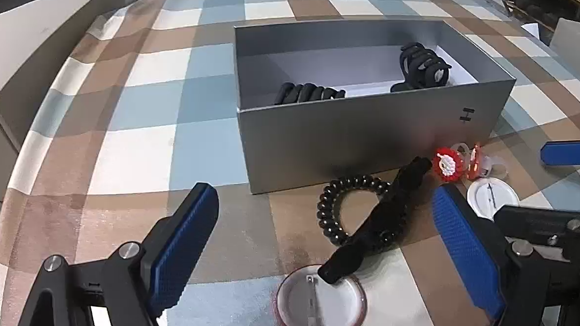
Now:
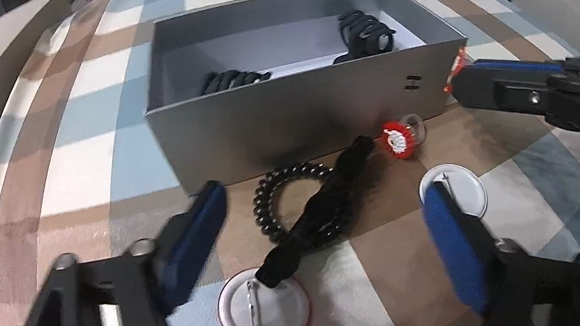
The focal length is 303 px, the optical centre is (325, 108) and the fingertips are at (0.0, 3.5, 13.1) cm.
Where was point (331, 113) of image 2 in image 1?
[392, 134]
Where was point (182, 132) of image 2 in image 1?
[264, 134]
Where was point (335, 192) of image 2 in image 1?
[396, 204]
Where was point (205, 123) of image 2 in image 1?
[286, 129]
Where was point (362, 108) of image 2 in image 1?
[420, 133]
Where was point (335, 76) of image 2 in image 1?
[400, 102]
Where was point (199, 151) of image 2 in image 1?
[275, 154]
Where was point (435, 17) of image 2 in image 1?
[487, 57]
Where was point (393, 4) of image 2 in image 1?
[450, 40]
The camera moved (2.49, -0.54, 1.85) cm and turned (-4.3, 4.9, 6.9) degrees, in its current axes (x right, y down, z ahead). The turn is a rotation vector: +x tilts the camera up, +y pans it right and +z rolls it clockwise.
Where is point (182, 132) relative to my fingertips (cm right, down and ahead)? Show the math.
Same point in image 1: (264, 134)
Lens distortion: too large to triangulate
Depth by eye ≈ 12.8 cm
Right of the camera ≈ -6.6 cm
Down from the camera ≈ 1.1 cm
From the fingertips = (right, down, depth) - fingertips = (-6.6, 1.1, 12.8) - (0.0, 3.5, 13.1) = (-6.6, -2.4, -0.3) cm
Between the fingers? no
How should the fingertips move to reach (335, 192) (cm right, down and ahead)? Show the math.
Same point in image 1: (396, 204)
Lens distortion: too large to triangulate
Depth by eye ≈ 13.8 cm
Right of the camera ≈ 0.5 cm
Down from the camera ≈ 4.0 cm
From the fingertips = (right, down, depth) - fingertips = (0.5, 4.0, 13.8) - (0.0, 3.5, 13.1) = (0.5, 0.5, 0.7) cm
Between the fingers? maybe
